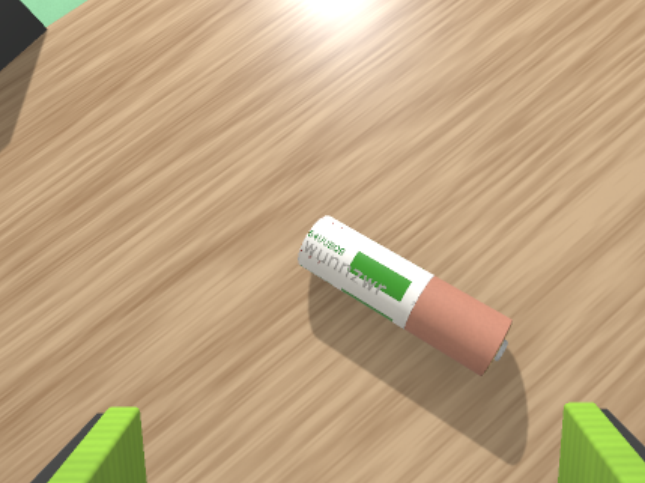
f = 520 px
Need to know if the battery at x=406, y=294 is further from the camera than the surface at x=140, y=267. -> no
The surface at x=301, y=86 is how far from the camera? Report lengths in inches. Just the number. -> 6
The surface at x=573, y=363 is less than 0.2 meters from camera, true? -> yes
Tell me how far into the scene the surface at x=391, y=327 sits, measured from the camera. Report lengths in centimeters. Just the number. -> 13
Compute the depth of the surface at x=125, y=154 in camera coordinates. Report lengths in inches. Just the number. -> 6
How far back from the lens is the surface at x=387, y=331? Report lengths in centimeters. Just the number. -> 13
